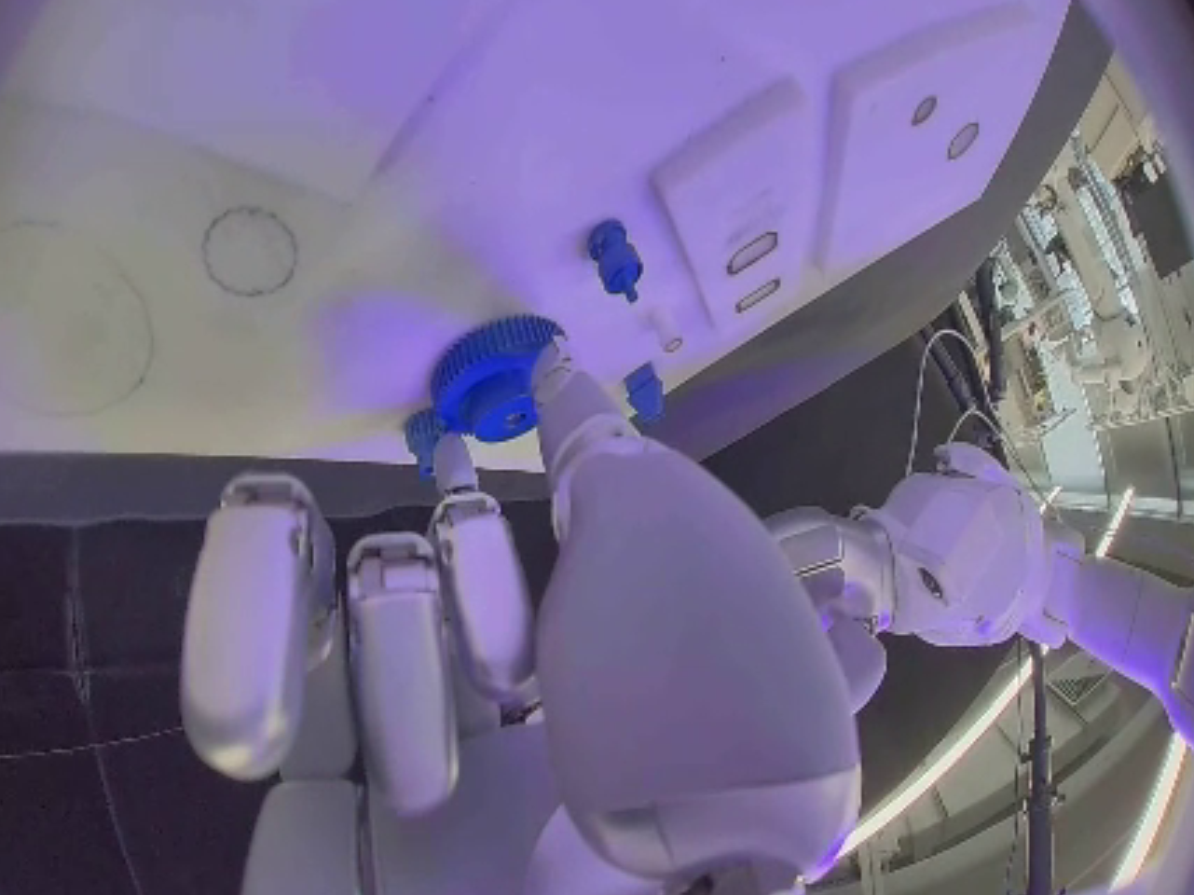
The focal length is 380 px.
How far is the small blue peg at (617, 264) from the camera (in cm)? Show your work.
Real size ≈ 2.3 cm
Opposite edges: (598, 225), (636, 301)
Size in pixels = √((636 - 598)² + (301 - 225)²) = 85 px
Depth = focal length · real size / size in pixels = 380 · 2.3 / 85 = 10.3 cm
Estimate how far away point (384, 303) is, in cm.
10.0
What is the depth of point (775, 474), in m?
0.618
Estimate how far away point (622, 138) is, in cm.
8.2
